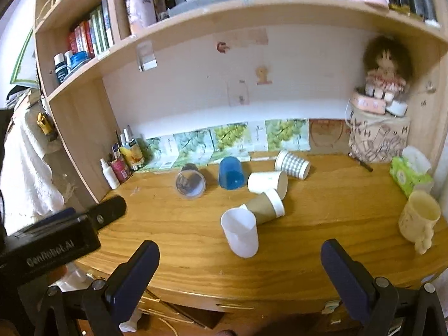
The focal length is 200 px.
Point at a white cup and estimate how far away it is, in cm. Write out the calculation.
Location: (237, 221)
Opposite edges: (225, 234), (257, 230)
Apparent span = sqrt((257 - 225)**2 + (234 - 230)**2) = 32 px
True span ~ 5.7 cm
Depth = focal length * true span / apparent span = 200 * 5.7 / 32 = 35.6 cm
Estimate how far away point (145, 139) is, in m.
0.777
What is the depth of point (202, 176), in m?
0.534
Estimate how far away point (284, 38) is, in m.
0.480
